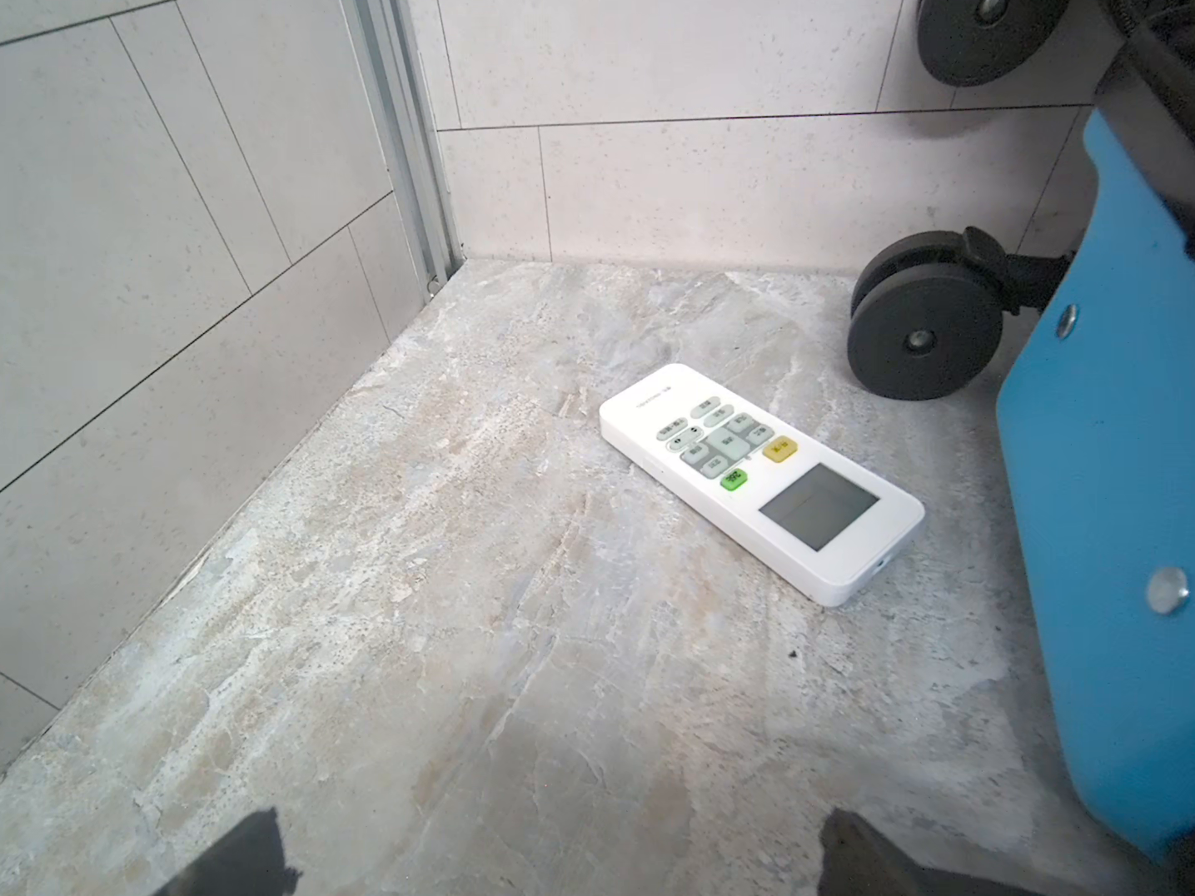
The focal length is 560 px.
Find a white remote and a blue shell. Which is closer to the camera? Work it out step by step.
White remote: pixel (759, 481), depth: about 22.3 cm
Blue shell: pixel (1163, 506), depth: about 11.9 cm
Comparison: 11.9 < 22.3
Answer: blue shell
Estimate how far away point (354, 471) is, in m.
0.287
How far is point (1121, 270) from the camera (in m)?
0.149
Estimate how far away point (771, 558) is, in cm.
20.7
